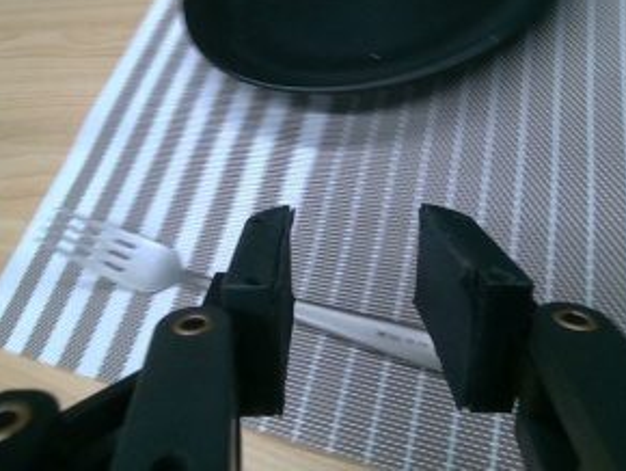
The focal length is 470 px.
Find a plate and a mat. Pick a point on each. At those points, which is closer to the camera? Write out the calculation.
Plate: at (368, 7), depth ~ 24.9 cm
Mat: at (562, 169), depth ~ 18.6 cm
Depths: 18.6 < 24.9
Closer: mat
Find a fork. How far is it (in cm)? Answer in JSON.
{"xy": [130, 262], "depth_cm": 22.0}
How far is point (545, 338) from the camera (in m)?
0.066
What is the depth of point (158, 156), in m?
0.249
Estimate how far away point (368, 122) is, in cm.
22.2
